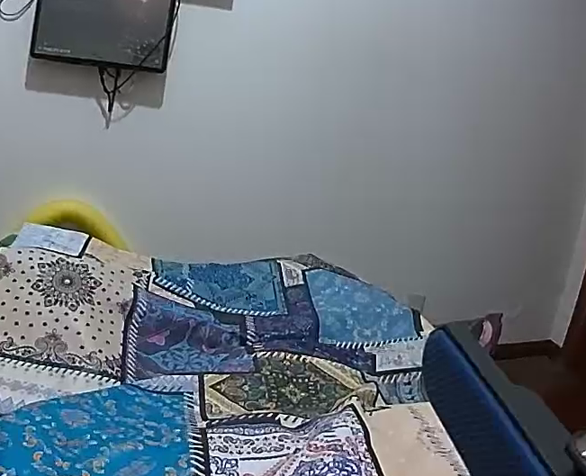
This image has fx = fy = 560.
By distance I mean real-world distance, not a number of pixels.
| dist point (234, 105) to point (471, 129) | 90 centimeters. |
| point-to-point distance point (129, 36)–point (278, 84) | 49 centimeters. |
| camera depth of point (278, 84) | 168 centimeters. |
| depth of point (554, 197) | 218 centimeters. |
